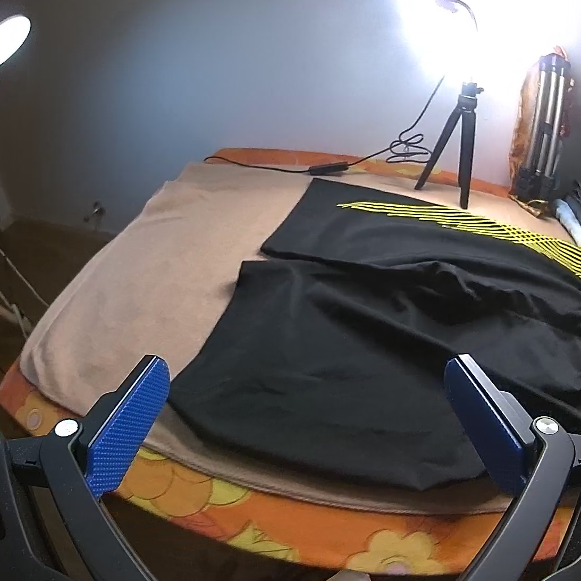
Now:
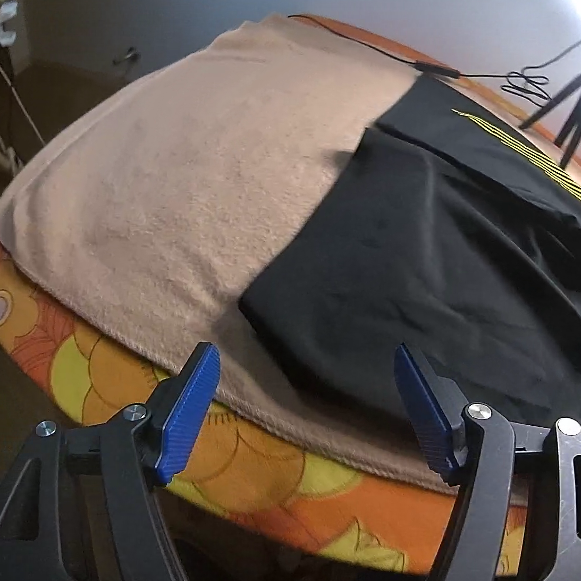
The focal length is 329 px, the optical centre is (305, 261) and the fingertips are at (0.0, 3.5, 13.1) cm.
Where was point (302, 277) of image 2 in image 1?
[199, 378]
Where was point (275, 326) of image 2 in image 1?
[184, 409]
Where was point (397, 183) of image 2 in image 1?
[269, 296]
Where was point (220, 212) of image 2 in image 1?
[155, 345]
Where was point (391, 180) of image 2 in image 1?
[265, 295]
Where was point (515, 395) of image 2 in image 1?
[376, 428]
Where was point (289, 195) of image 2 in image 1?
[196, 325]
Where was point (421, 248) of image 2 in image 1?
[284, 339]
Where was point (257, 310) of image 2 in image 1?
[174, 401]
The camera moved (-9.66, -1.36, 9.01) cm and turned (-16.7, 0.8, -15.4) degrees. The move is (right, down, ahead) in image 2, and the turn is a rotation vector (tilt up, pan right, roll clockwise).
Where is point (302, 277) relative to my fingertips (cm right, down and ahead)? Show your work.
In image 1: (199, 378)
Lens distortion: too large to triangulate
Depth ~ 16.0 cm
Right of the camera = (x - centre x) * depth / focal length = (302 - 305) * 16.0 / 329 = -0.1 cm
Down from the camera = (y - centre y) * depth / focal length = (277 - 261) * 16.0 / 329 = 0.8 cm
From the fingertips = (right, down, depth) - fingertips = (-0.1, 0.8, 16.0) - (0.0, 3.5, 13.1) = (-0.1, -2.7, 2.9) cm
Is that point where the fingertips would close? no
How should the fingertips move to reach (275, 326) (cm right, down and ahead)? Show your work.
In image 1: (184, 409)
Lens distortion: too large to triangulate
Depth ~ 14.2 cm
Right of the camera = (x - centre x) * depth / focal length = (275 - 305) * 14.2 / 329 = -1.3 cm
Down from the camera = (y - centre y) * depth / focal length = (326 - 261) * 14.2 / 329 = 2.8 cm
From the fingertips = (right, down, depth) - fingertips = (-1.3, 2.8, 14.2) - (0.0, 3.5, 13.1) = (-1.3, -0.7, 1.1) cm
Is that point where the fingertips would close? maybe
